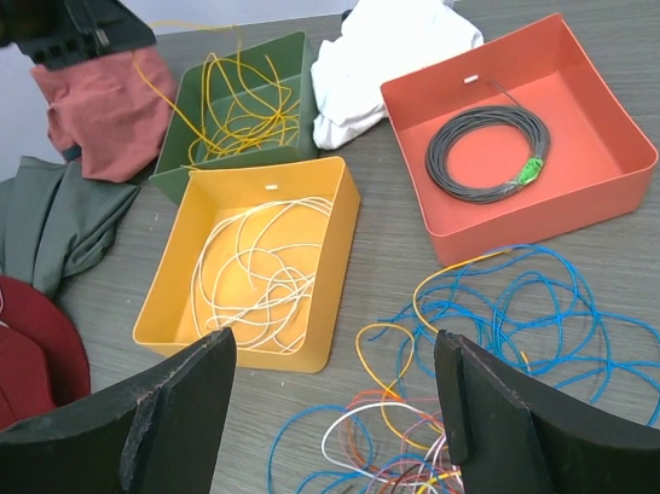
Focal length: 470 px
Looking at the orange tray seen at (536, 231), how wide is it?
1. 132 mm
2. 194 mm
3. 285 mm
2. 194 mm

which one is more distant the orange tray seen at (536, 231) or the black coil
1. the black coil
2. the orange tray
1. the black coil

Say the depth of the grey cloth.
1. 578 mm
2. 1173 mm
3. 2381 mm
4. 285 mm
1. 578 mm

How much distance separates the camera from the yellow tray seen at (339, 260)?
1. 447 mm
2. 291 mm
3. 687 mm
1. 447 mm

